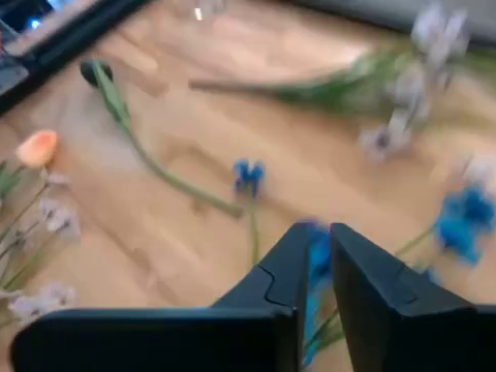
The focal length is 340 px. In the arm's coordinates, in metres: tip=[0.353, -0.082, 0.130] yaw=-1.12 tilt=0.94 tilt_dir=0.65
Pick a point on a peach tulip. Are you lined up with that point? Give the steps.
Peach tulip: pixel (34, 151)
Where the gripper would land if lowered vertically: (363, 319)
Error right in the image ≈ -0.338 m
Error up in the image ≈ 0.181 m
Image right, in the arm's axes = (cos(yaw), sin(yaw)) = (cos(-1.12), sin(-1.12)) = (0.436, -0.900)
Image up, in the arm's axes = (-sin(yaw), cos(yaw)) = (0.900, 0.436)
Move = error right · image right + error up · image up = -0.338 · (0.436, -0.900) + 0.181 · (0.900, 0.436) = (0.016, 0.383) m
Target = tip + move = (0.353, -0.082) + (0.016, 0.383) = (0.369, 0.301) m
Length of the move = √(0.016² + 0.383²) = 0.383 m
Lined up (within 0.02 m)? 0.383 ≥ 0.02, so no
